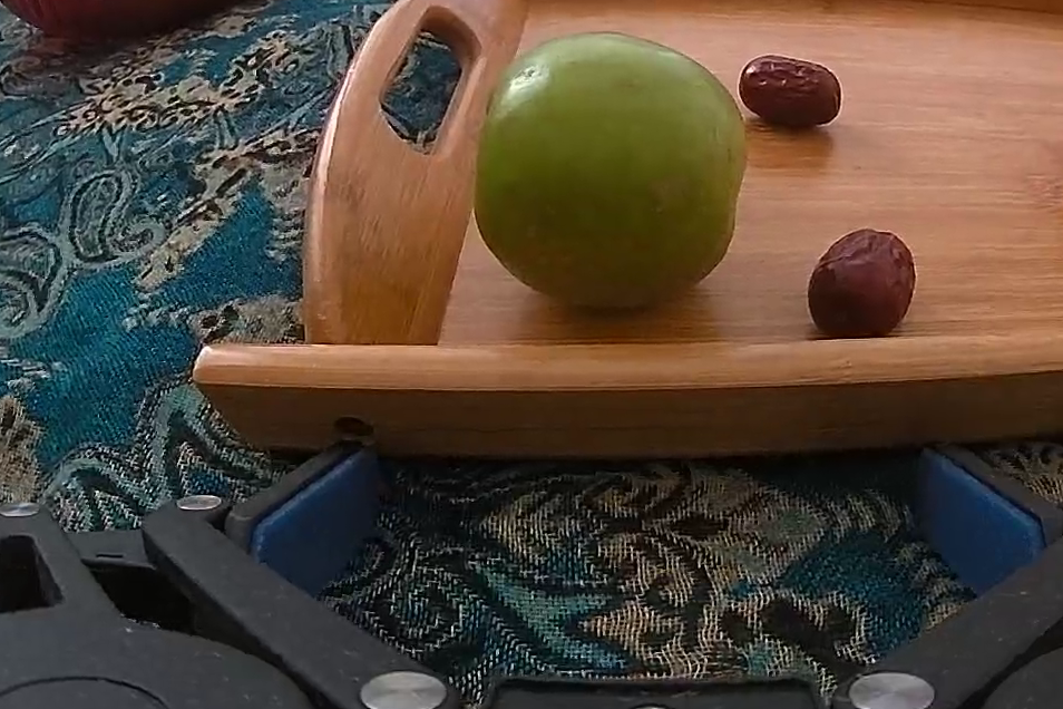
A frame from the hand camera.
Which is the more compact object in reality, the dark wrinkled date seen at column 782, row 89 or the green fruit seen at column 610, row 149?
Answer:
The dark wrinkled date
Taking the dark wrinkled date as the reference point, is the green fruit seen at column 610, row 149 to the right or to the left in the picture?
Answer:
Left
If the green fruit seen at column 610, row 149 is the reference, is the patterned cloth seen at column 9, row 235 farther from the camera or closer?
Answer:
Farther
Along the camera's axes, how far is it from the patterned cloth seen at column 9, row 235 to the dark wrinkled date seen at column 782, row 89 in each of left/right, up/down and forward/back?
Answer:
263 mm right, 43 mm up and 19 mm forward
